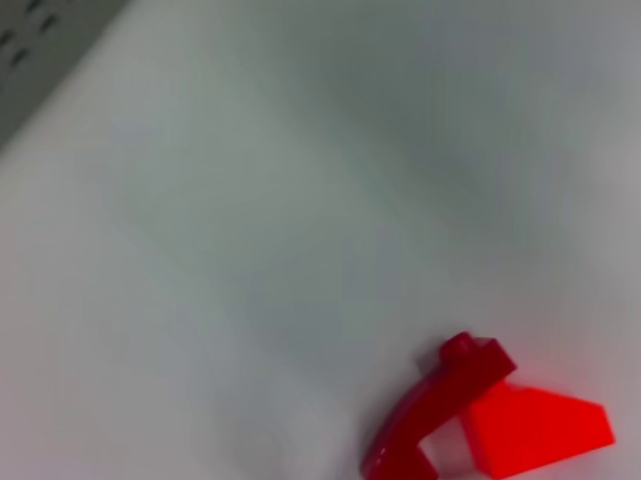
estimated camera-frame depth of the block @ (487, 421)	182mm
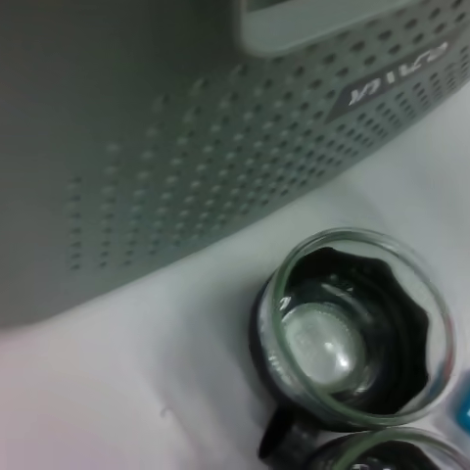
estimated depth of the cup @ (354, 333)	268mm
